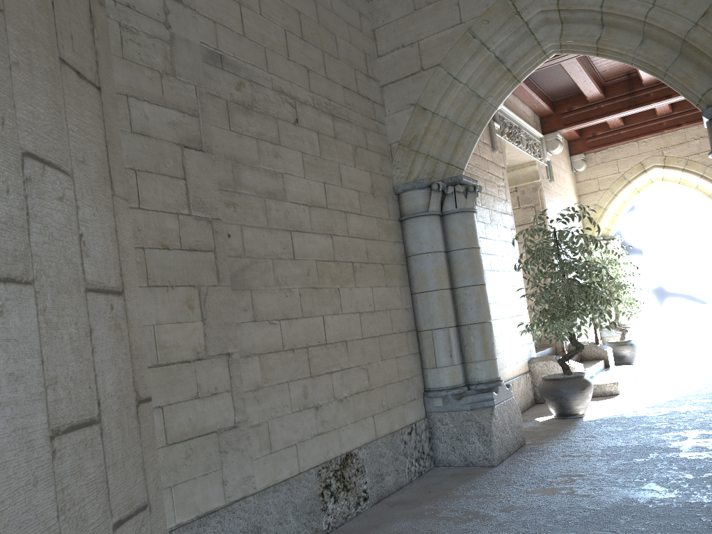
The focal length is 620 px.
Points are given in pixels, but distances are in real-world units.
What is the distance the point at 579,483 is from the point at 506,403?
2.90 ft

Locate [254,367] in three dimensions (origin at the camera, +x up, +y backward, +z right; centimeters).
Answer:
(-29, -252, -41)

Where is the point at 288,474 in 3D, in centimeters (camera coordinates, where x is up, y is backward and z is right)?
(-75, -260, -28)

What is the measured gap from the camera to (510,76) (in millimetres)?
3629

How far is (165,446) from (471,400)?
202cm

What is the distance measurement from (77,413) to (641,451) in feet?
9.81

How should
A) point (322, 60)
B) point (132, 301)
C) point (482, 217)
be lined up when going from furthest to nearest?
point (482, 217) > point (322, 60) > point (132, 301)

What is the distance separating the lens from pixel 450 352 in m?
3.71

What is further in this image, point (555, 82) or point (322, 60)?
point (555, 82)

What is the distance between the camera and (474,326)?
376 cm

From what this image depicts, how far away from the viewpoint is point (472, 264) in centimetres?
379

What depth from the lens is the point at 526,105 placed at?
7.03m

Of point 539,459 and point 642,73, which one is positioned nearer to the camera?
point 539,459

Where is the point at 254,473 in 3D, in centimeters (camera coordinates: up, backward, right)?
(-70, -242, -40)

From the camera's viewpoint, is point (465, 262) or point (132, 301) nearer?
point (132, 301)

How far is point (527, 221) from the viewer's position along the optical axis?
23.6 ft

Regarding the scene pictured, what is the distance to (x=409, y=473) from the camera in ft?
11.3

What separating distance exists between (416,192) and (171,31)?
1.79 metres

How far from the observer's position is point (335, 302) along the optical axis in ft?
10.2

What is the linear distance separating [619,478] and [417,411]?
1.16 meters

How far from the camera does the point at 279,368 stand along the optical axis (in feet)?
8.68

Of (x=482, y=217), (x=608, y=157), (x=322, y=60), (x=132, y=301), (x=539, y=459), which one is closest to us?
(x=132, y=301)

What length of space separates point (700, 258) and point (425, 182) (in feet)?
25.5
